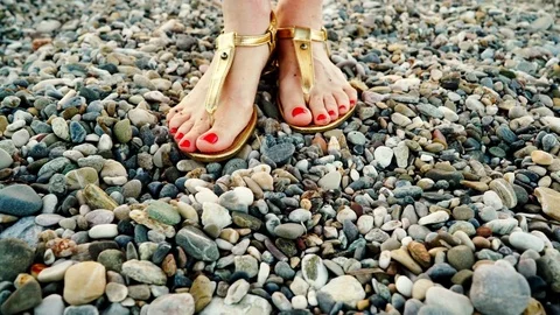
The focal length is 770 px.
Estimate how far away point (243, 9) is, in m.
0.862
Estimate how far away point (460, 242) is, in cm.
71.8
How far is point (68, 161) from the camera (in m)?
0.801
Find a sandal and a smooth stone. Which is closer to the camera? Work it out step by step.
Sandal: at (219, 79), depth ≈ 85.8 cm
Smooth stone: at (344, 289), depth ≈ 70.0 cm
Comparison: 70.0 < 85.8
Closer: smooth stone
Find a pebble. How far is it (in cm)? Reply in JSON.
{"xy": [84, 282], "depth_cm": 67.4}
